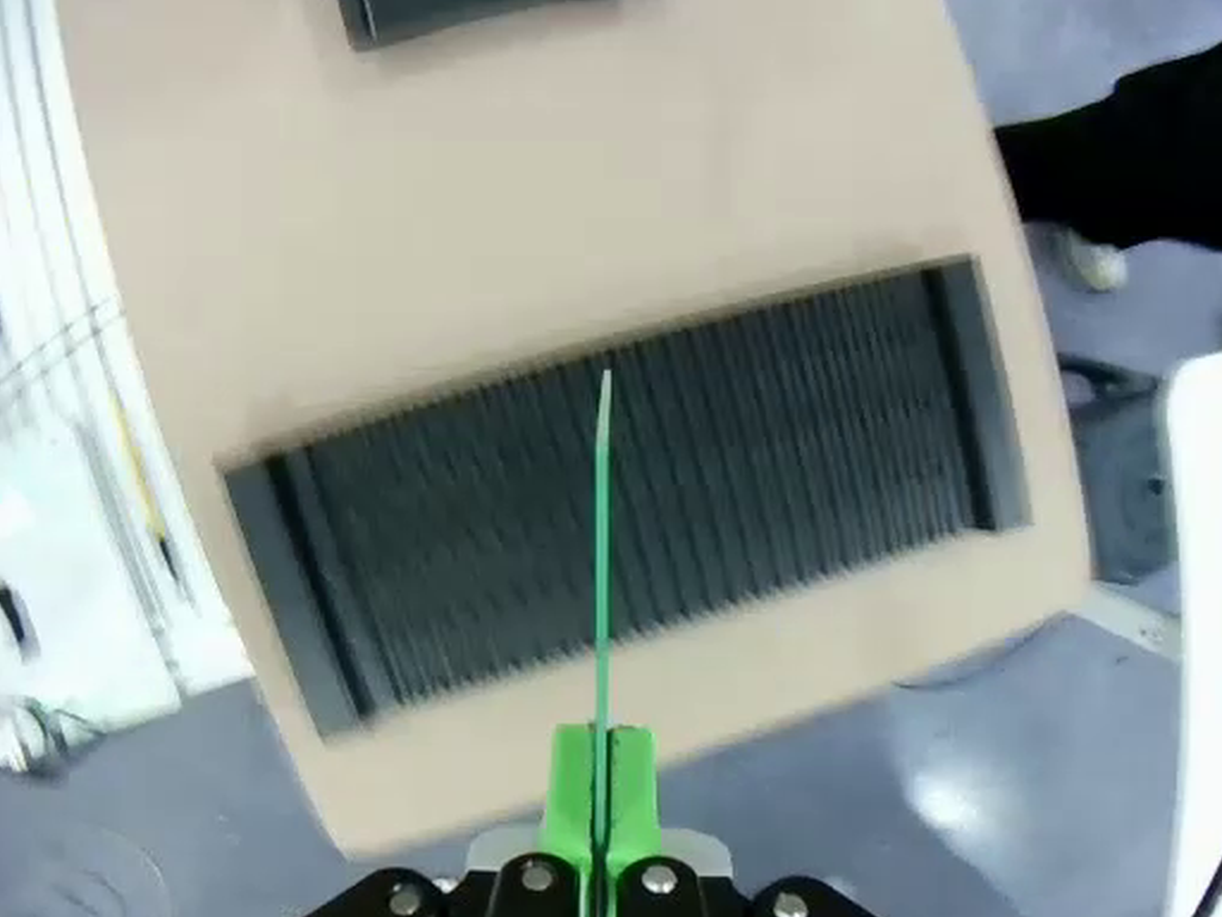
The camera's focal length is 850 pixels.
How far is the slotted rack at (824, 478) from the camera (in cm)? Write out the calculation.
Physical size ≈ 17.4 cm
Opposite edges: (592, 352), (675, 623)
Size in the image = √((675 − 592)² + (623 − 352)²) = 283 px
Depth = focal length × physical size / size in the image = 850 × 17.4 / 283 = 52.3 cm
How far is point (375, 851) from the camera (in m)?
0.569
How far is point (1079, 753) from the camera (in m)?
1.628
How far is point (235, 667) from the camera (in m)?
0.674
